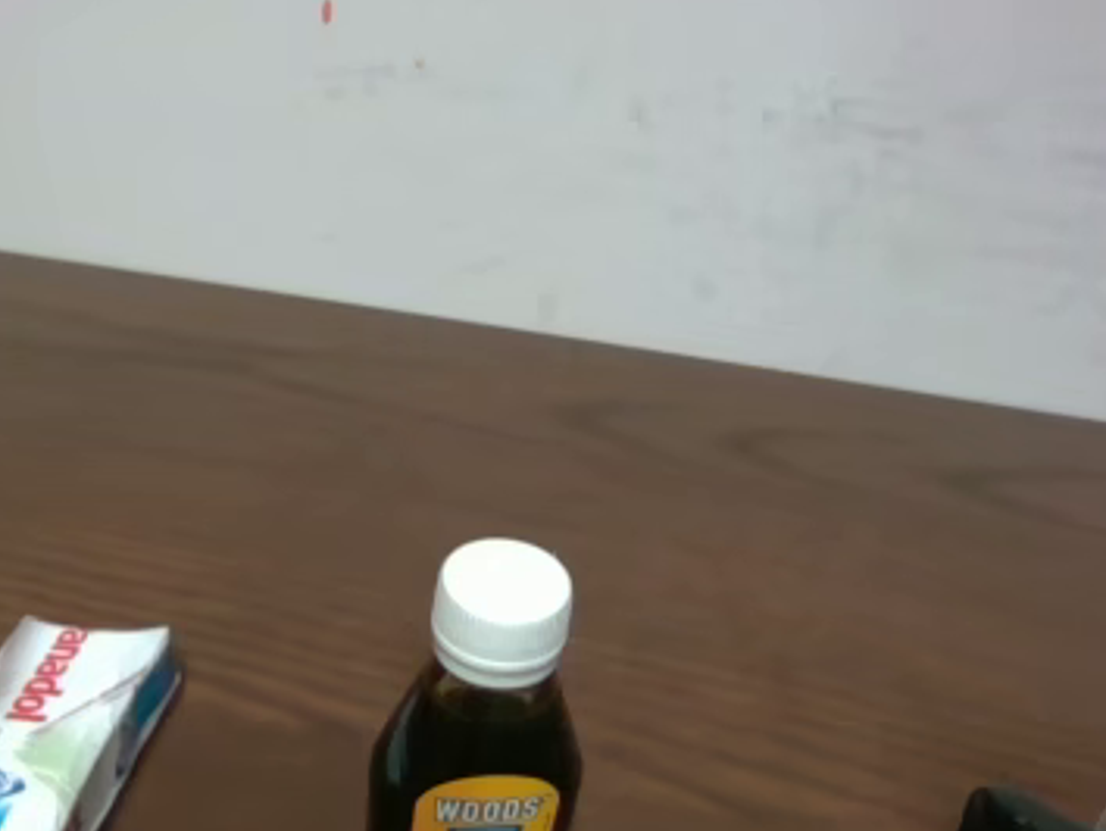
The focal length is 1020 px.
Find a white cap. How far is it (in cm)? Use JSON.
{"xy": [504, 579], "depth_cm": 22.1}
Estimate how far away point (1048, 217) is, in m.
0.53
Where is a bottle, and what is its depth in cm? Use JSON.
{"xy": [476, 766], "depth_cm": 23.1}
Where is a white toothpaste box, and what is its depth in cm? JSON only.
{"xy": [39, 745], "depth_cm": 27.3}
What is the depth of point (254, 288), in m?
0.63
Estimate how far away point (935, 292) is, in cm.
55.6
